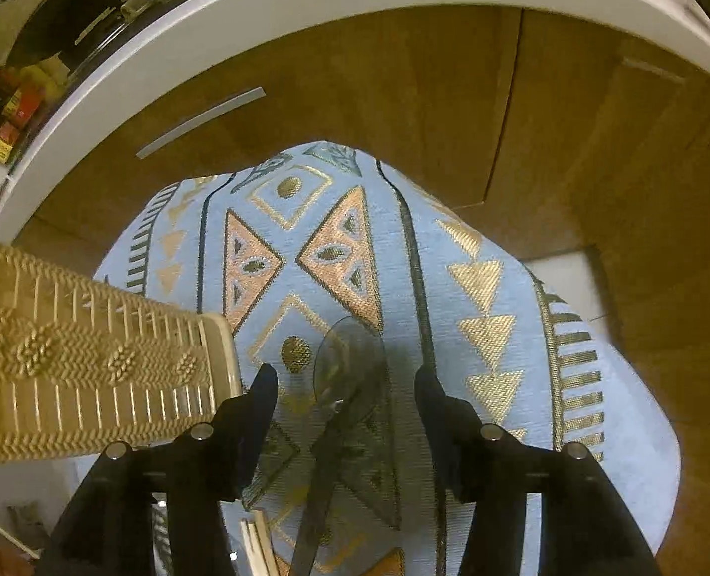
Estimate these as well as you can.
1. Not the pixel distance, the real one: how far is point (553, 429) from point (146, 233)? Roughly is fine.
0.32m
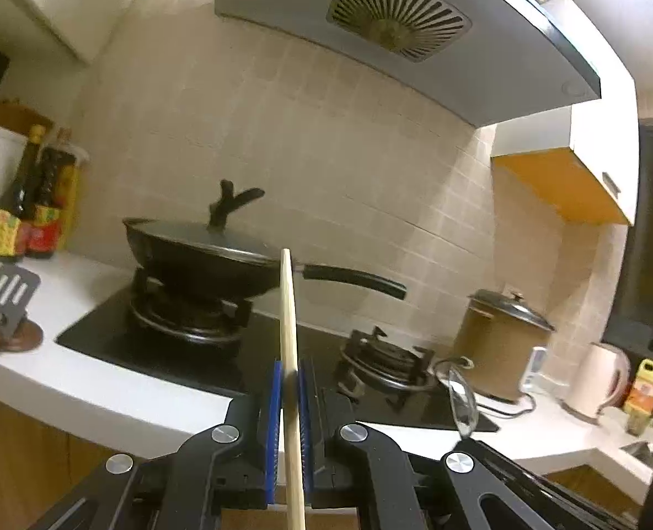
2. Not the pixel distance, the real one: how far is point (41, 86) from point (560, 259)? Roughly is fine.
1.91m
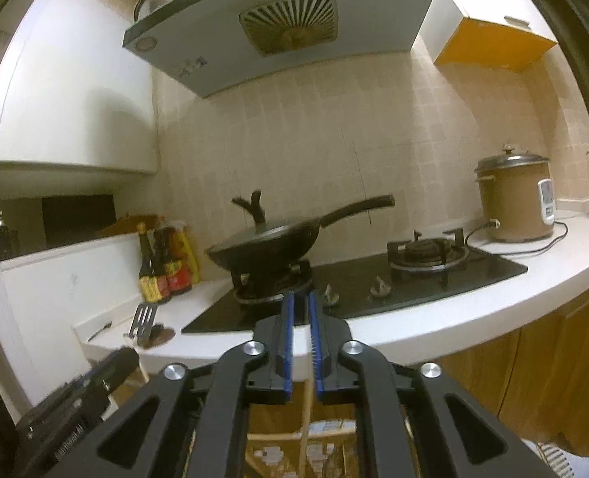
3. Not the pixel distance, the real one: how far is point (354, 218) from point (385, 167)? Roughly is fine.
0.22m
